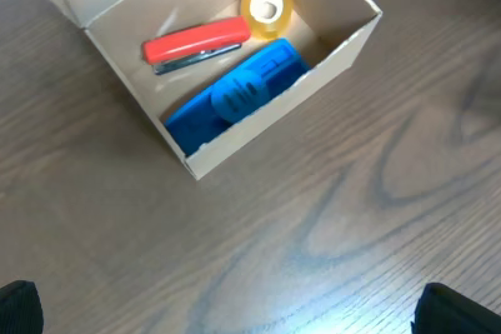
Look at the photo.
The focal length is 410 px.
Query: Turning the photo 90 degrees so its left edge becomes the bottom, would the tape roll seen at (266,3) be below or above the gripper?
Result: above
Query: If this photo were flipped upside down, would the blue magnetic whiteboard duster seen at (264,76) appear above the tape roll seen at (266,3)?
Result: yes
